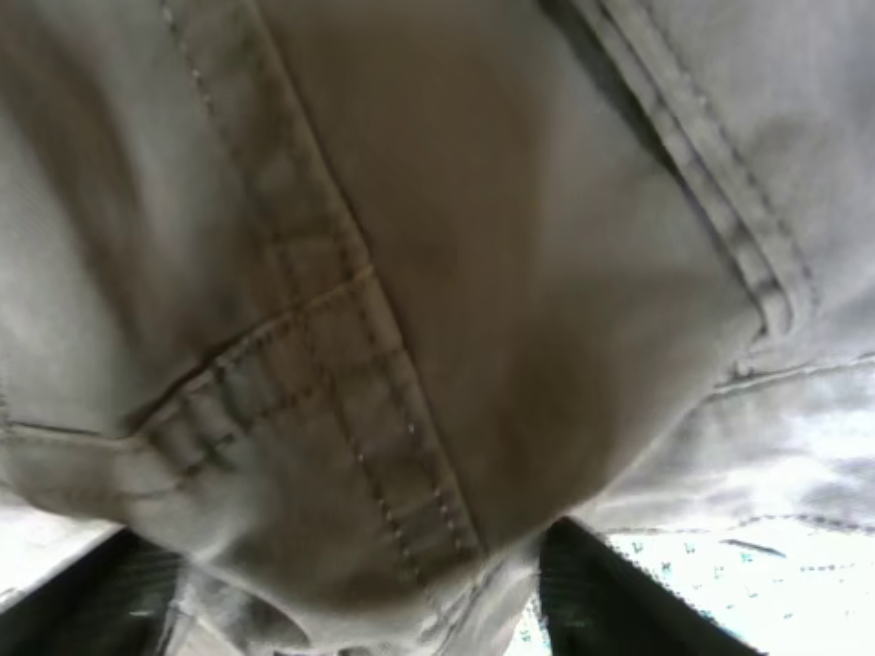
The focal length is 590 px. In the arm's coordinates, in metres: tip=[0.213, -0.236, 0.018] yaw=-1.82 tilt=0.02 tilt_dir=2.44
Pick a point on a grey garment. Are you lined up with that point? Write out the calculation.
Grey garment: pixel (267, 283)
Spot straight below the gripper: (359, 538)
Gap right in the picture ~ -0.012 m
Gap up in the picture ~ 0.044 m
Picture right, in the arm's axes = (cos(yaw), sin(yaw)) = (cos(-1.82), sin(-1.82)) = (-0.247, -0.969)
Picture up, in the arm's axes = (-sin(yaw), cos(yaw)) = (0.969, -0.247)
Move = gap right * picture right + gap up * picture up = -0.012 * (-0.247, -0.969) + 0.044 * (0.969, -0.247) = (0.046, 0.001) m
New position = tip + move = (0.213, -0.236) + (0.046, 0.001) = (0.259, -0.235) m
Distance to move = sqrt(0.046**2 + 0.001**2) = 0.046 m
Lined up (within 0.02 m)? 0.046 >= 0.02, so no
